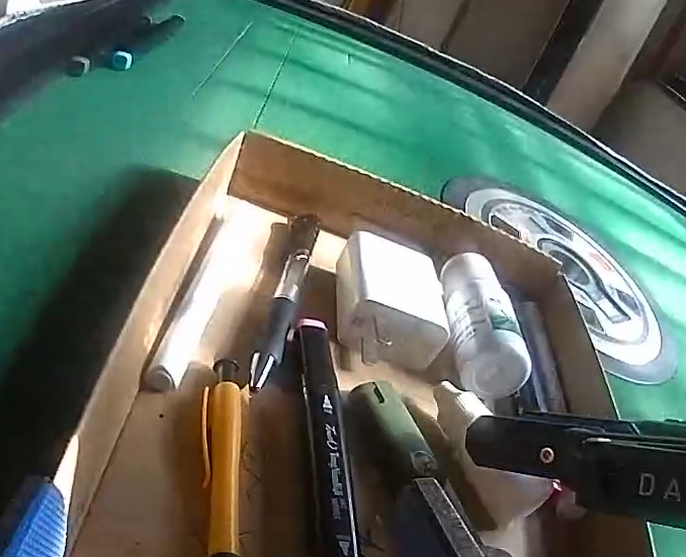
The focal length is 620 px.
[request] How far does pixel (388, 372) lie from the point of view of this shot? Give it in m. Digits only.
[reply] 0.269
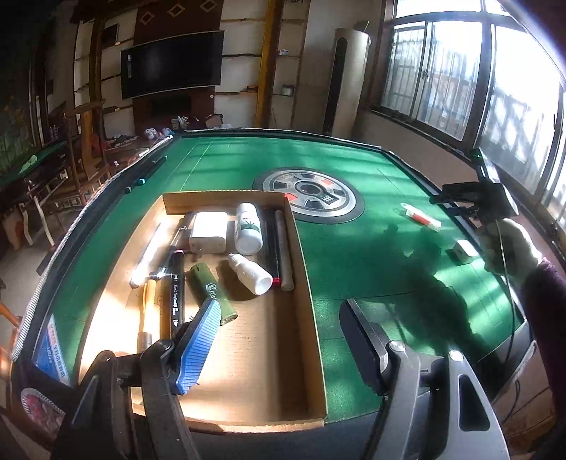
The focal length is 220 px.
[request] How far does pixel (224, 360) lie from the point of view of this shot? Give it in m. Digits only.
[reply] 0.173
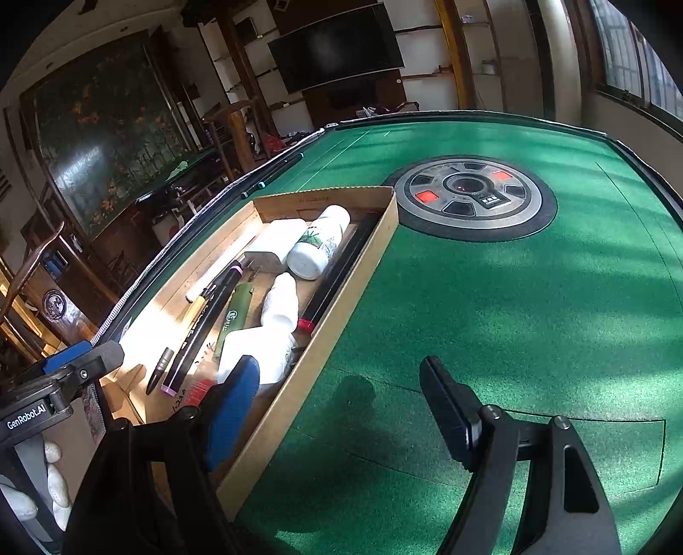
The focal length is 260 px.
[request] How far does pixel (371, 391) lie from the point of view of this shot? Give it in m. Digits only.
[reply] 0.151
